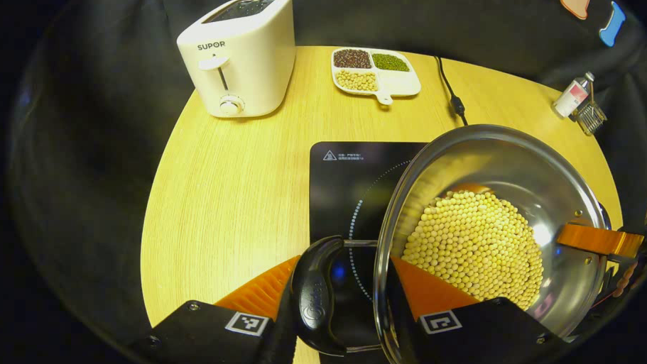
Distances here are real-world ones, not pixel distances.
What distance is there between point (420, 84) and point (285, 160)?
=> approximately 0.272 m
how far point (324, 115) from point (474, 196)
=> approximately 0.230 m
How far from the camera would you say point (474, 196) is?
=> approximately 0.182 m
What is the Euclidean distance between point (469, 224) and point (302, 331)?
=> approximately 0.169 m
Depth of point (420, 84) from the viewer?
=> approximately 0.333 m
